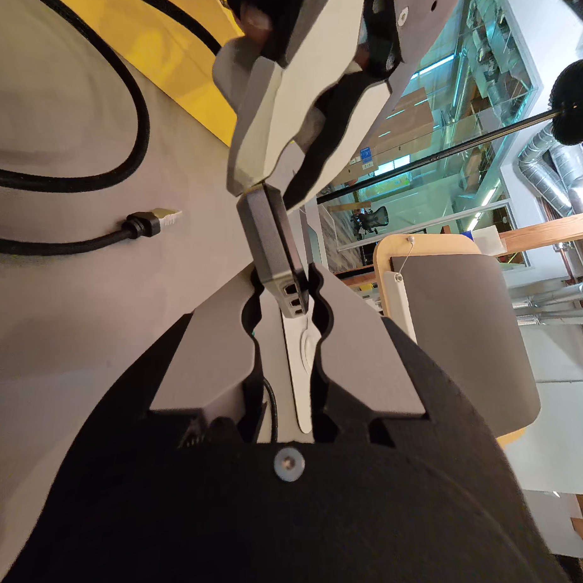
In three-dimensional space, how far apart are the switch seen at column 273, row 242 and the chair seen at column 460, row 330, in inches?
16.7 inches
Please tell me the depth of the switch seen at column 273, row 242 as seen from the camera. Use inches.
3.7 inches
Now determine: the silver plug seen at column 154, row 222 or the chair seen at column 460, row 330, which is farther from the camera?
the chair
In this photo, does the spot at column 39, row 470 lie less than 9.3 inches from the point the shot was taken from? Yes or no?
yes
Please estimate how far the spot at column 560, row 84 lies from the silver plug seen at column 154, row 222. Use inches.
90.3 inches
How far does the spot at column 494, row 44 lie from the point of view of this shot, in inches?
136.7 inches
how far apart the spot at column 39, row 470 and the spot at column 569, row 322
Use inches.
170.7 inches
